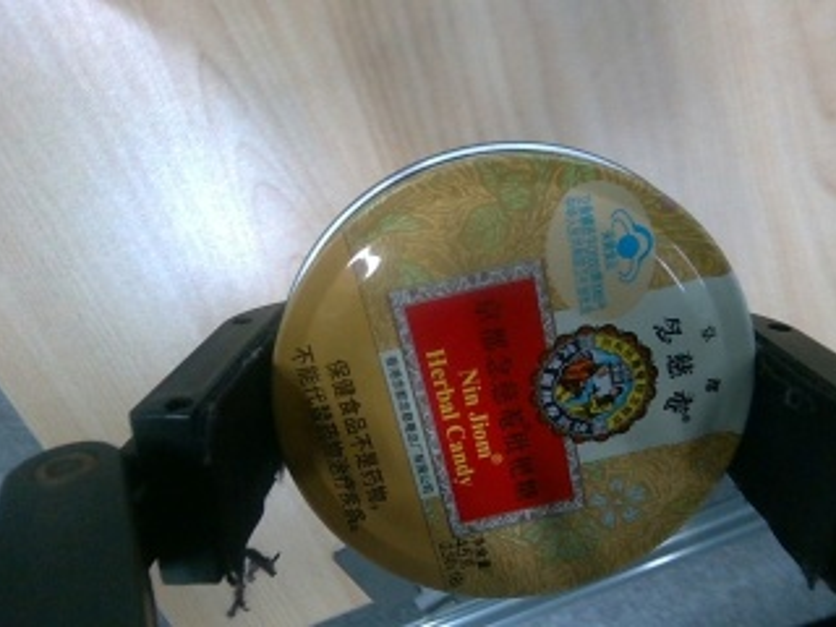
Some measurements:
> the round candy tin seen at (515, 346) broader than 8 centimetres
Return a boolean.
False
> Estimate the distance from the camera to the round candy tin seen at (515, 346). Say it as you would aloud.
Eight centimetres
